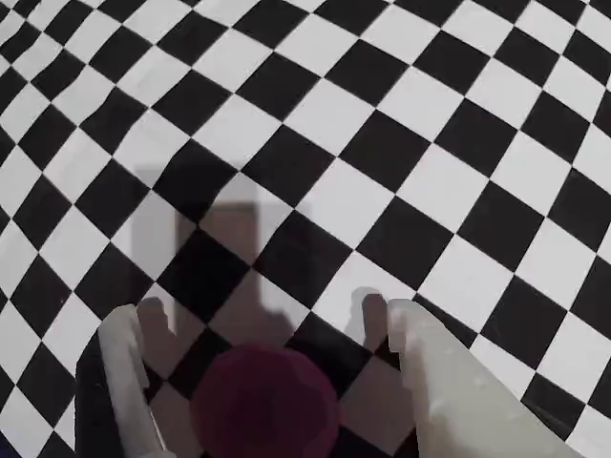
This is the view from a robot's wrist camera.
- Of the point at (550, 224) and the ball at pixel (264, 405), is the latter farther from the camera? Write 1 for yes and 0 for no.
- 0
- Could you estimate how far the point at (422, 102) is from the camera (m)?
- 0.155 m
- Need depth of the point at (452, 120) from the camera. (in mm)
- 153 mm
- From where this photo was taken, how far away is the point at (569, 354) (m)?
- 0.130 m
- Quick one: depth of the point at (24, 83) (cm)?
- 16.3 cm
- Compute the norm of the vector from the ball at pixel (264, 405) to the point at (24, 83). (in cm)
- 15.7 cm
